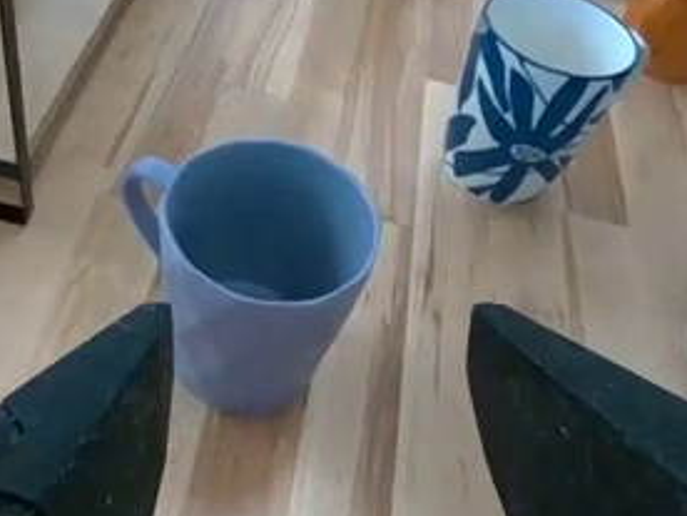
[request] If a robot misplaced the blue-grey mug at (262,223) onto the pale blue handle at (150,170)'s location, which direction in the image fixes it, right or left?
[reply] right
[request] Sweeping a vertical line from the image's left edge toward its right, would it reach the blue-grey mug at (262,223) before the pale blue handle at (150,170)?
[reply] no
